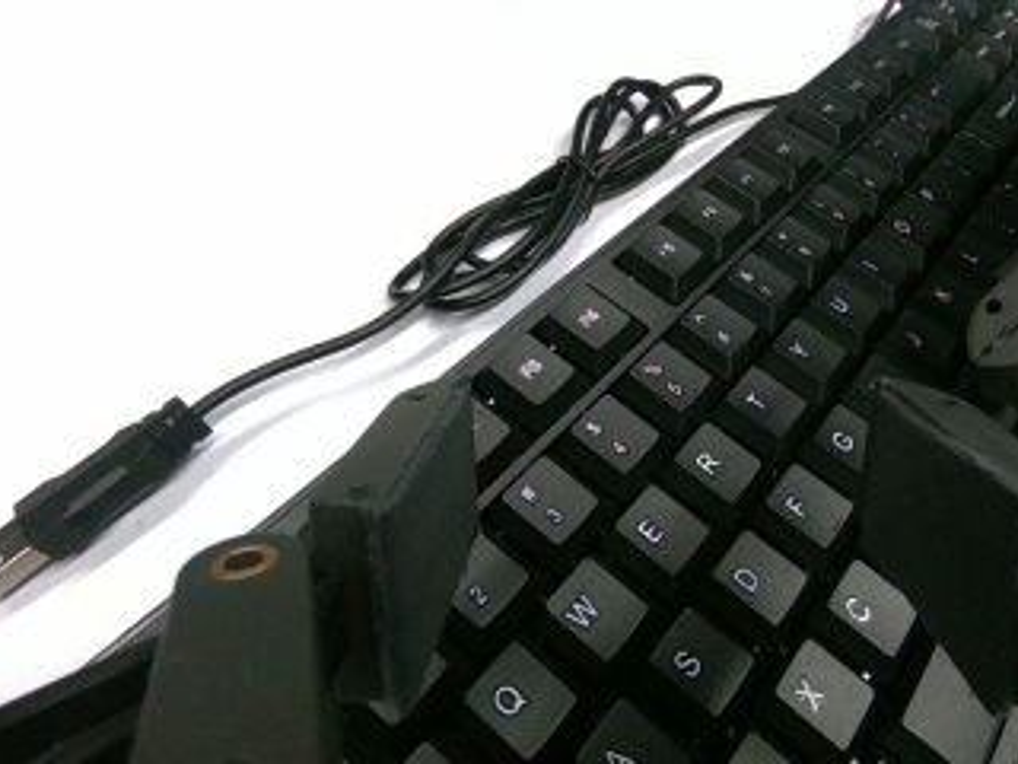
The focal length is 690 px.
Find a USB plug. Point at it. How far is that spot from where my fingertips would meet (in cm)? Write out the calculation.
Where the fingertips would meet: pixel (669, 427), depth ≈ 11.4 cm
USB plug: pixel (84, 501), depth ≈ 12.9 cm
Ahead = object depth - fingertip depth = 12.9 - 11.4 = 1.5 cm
Right of the fingertips ≈ -10.9 cm
Down from the fingertips ≈ 1.5 cm
Straight-line distance = √(ahead² + right² + down²) = √(1.5² + (-10.9)² + 1.5²) = 11.1 cm
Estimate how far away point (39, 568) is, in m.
0.129
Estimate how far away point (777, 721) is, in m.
0.114
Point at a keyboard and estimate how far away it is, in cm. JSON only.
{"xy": [679, 628], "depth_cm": 11.9}
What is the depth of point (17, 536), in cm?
12.6
